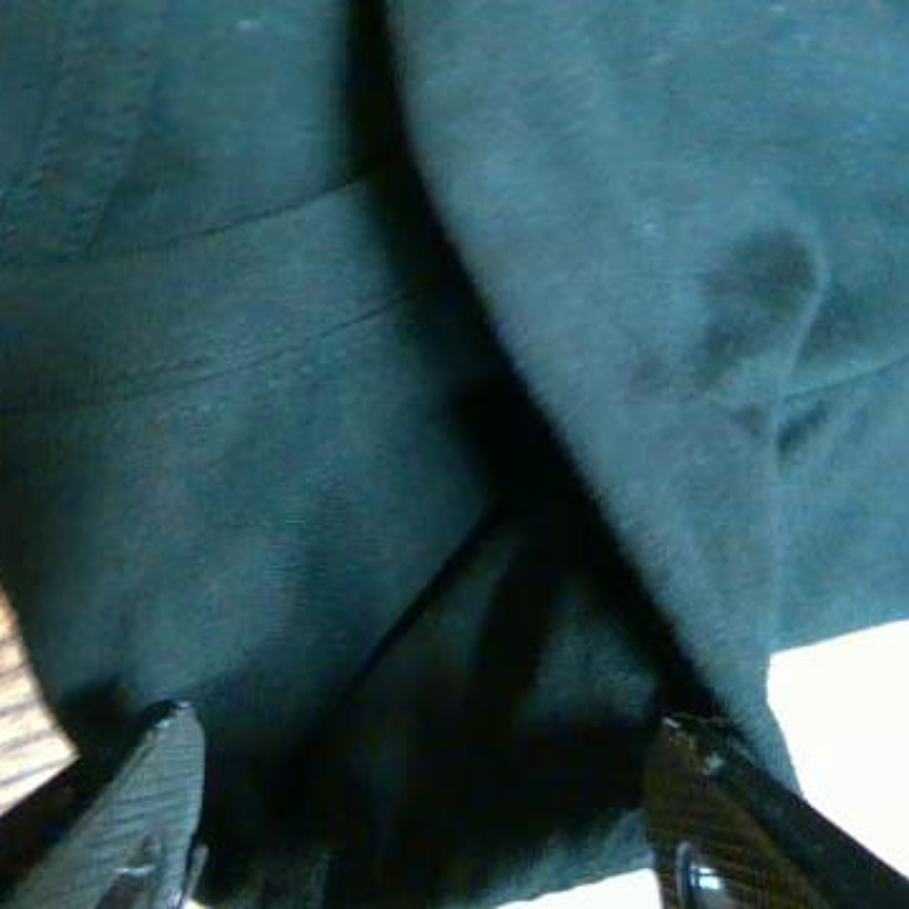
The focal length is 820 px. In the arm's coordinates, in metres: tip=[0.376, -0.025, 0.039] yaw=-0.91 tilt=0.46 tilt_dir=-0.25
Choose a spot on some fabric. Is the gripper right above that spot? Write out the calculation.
Fabric: pixel (531, 354)
Where the gripper would land: (334, 623)
Offset right in the image: about 0.030 m
Offset up in the image: about 0.044 m
Image right, in the arm's axes = (cos(yaw), sin(yaw)) = (cos(-0.91), sin(-0.91)) = (0.614, -0.790)
Image up, in the arm's axes = (-sin(yaw), cos(yaw)) = (0.790, 0.614)
Move = offset right * image right + offset up * image up = 0.030 * (0.614, -0.790) + 0.044 * (0.790, 0.614) = (0.053, 0.003) m
Goal = tip + move = (0.376, -0.025) + (0.053, 0.003) = (0.429, -0.022) m
Distance to move = sqrt(0.053^2 + 0.003^2) = 0.053 m
Lined up (within 0.02 m)? 0.053 >= 0.02, so no
